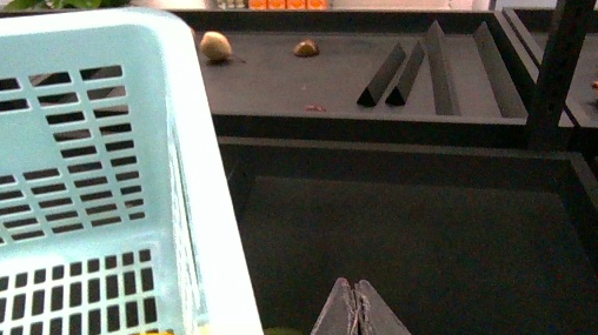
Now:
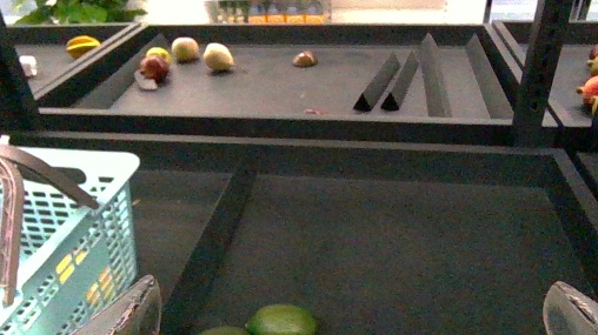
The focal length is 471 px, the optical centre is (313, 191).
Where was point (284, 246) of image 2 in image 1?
[284, 257]
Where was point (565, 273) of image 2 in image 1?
[581, 286]
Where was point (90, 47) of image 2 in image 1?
hidden
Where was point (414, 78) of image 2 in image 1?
[421, 70]
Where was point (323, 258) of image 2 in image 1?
[325, 270]
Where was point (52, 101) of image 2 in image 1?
hidden
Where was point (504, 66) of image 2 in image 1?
[515, 57]
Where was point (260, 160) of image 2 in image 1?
[259, 161]
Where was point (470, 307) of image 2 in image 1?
[481, 327]
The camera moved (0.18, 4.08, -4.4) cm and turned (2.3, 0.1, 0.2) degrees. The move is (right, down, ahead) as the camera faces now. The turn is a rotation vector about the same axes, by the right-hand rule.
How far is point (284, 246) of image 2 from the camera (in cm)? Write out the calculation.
In image 1: (284, 257)
Lens distortion: small
Without the rotation = (284, 257) rotated by (-2.3, -0.1, -0.2) degrees = (283, 277)
Parallax in y = 277 - 246 = 31 px
Pixels from centre = 277 - 191 = 86 px
Depth = (focal length × move down - pixels from centre × move ahead) / parallax = (471 × 4.08 - 86 × (-4.4)) / 31 = (1921.68 - (-378.4)) / 31 = 2300.08 / 31 = 74.2 cm
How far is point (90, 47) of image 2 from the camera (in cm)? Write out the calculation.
In image 1: hidden, so can't triangulate
Depth ≈ 153.3 cm
